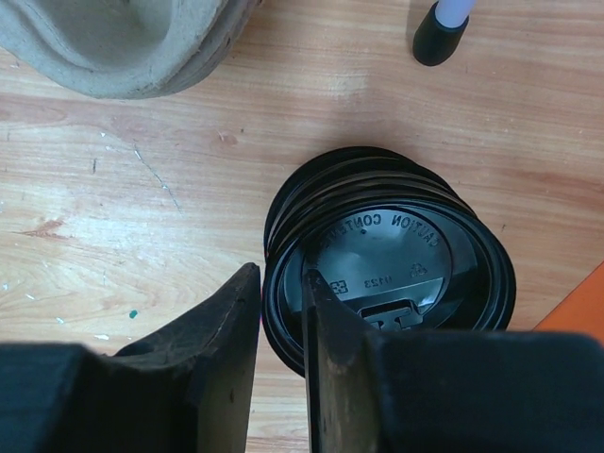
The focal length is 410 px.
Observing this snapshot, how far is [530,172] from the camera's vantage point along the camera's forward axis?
22.0 cm

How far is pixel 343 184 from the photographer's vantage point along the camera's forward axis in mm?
149

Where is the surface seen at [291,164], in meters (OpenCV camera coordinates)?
(-0.006, -0.032, 0.213)

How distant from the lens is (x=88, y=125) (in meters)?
0.20

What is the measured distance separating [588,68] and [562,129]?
0.03m

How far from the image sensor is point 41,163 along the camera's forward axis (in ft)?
0.68

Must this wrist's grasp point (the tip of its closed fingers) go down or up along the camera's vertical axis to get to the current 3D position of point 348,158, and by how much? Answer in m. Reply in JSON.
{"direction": "up", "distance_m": 0.049}

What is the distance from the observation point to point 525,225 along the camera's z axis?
9.00 inches

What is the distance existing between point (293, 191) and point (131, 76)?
0.08 meters

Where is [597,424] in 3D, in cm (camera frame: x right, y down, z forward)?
(2.2, 1.5, 3.0)

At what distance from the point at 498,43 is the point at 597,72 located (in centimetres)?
5.5

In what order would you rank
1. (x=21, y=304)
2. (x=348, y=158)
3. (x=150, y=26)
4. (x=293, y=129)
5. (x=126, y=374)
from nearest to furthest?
(x=126, y=374)
(x=150, y=26)
(x=348, y=158)
(x=293, y=129)
(x=21, y=304)

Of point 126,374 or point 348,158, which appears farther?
point 348,158

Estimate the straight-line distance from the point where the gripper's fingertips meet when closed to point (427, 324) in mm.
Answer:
64

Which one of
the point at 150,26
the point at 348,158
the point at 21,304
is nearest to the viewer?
the point at 150,26

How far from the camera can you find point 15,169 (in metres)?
0.21

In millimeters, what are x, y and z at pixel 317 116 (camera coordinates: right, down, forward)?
(8, -56, 206)

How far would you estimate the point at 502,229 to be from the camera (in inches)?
9.01

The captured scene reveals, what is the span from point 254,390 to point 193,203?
0.12m

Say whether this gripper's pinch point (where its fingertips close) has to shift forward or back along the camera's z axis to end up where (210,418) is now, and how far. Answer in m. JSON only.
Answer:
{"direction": "back", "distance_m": 0.073}

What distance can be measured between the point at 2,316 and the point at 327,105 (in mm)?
222

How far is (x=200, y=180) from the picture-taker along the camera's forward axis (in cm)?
21.4

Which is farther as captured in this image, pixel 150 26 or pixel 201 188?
pixel 201 188

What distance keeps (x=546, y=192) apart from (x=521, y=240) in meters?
0.03

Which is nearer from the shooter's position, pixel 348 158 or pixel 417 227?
pixel 417 227

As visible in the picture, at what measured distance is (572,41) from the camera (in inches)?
7.87

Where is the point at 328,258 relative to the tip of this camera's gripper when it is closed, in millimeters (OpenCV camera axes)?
(18, -5, 5)
